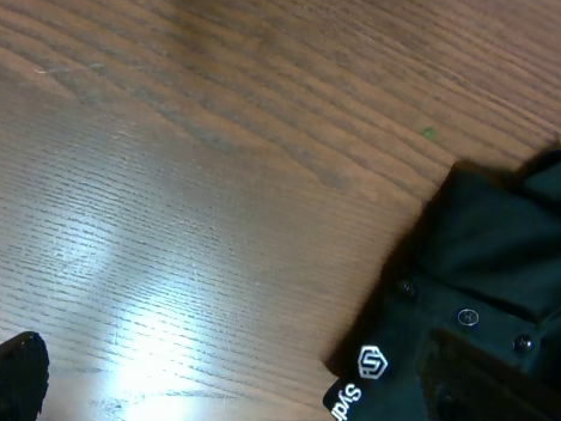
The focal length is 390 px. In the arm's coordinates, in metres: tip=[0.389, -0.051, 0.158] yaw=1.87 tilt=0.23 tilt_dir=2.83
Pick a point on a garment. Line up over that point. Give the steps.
Garment: pixel (499, 284)
Spot straight below the gripper: (189, 195)
Offset right in the picture ≈ 0.205 m
Offset up in the picture ≈ -0.057 m
Picture right, in the arm's axes = (cos(yaw), sin(yaw)) = (cos(1.87), sin(1.87)) = (-0.295, 0.956)
Picture up, in the arm's axes = (-sin(yaw), cos(yaw)) = (-0.956, -0.295)
Move = offset right × picture right + offset up × picture up = 0.205 × (-0.295, 0.956) + (-0.057) × (-0.956, -0.295) = (-0.006, 0.213) m
Target = tip + move = (0.389, -0.051) + (-0.006, 0.213) = (0.383, 0.162) m
Length of the move = √((-0.006)² + 0.213²) = 0.213 m
Lined up before moving (within 0.02 m)? 0.213 ≥ 0.02, so no
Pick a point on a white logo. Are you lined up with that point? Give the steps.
White logo: pixel (371, 361)
Spot straight below the gripper: (189, 195)
Offset right in the picture ≈ 0.123 m
Offset up in the picture ≈ -0.113 m
Picture right, in the arm's axes = (cos(yaw), sin(yaw)) = (cos(1.87), sin(1.87)) = (-0.295, 0.956)
Picture up, in the arm's axes = (-sin(yaw), cos(yaw)) = (-0.956, -0.295)
Move = offset right × picture right + offset up × picture up = 0.123 × (-0.295, 0.956) + (-0.113) × (-0.956, -0.295) = (0.072, 0.151) m
Target = tip + move = (0.389, -0.051) + (0.072, 0.151) = (0.461, 0.100) m
Length of the move = √(0.072² + 0.151²) = 0.167 m
Lined up (within 0.02 m)? 0.167 ≥ 0.02, so no
